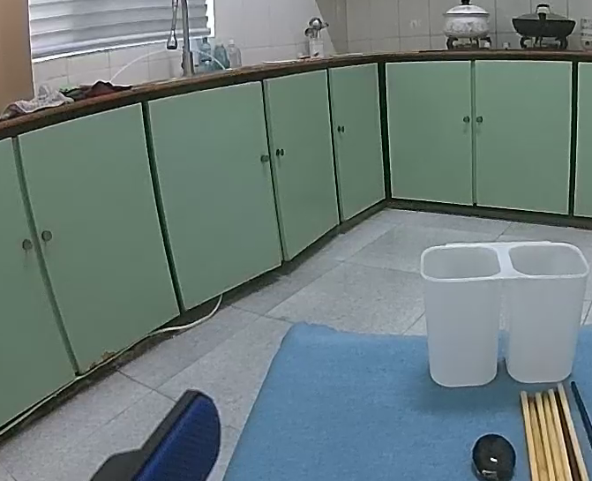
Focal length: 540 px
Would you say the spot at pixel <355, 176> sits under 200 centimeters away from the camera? no
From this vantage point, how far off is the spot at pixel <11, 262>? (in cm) 127.3 centimeters
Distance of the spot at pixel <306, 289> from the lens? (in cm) 196.4 centimeters
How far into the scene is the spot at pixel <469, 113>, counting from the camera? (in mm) 2325 millimeters
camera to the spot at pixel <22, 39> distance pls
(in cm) 138.7 centimeters
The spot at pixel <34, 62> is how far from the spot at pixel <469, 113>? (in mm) 1853 millimeters
